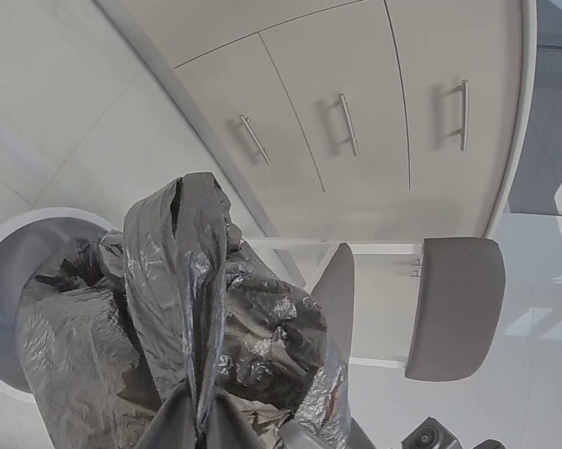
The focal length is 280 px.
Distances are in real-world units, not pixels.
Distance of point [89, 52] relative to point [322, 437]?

Looks like 73.1 cm.

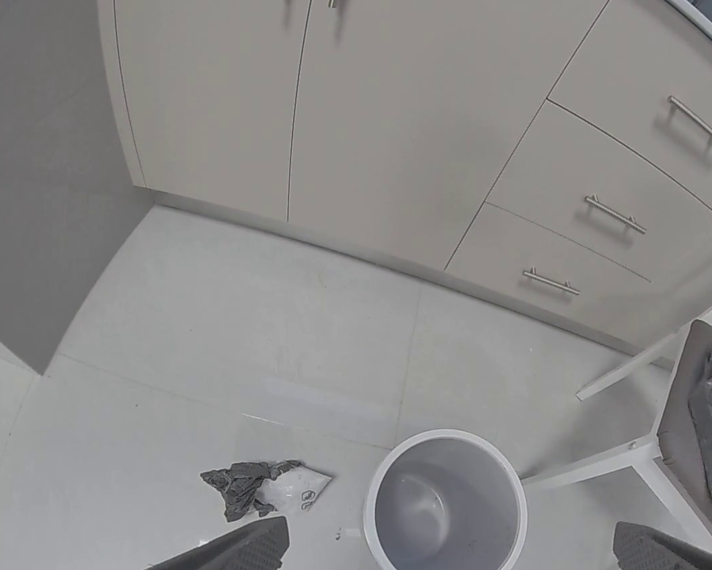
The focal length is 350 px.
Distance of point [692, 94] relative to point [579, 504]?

Looks like 87.6 cm.

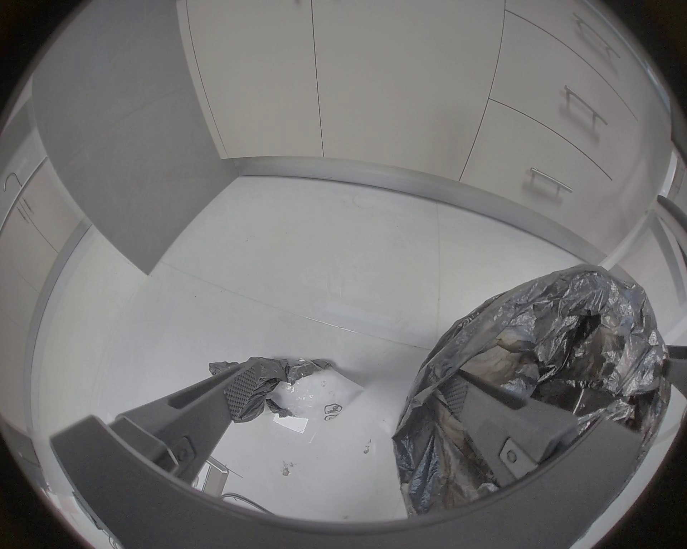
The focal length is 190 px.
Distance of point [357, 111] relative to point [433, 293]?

Looks like 44.7 cm.

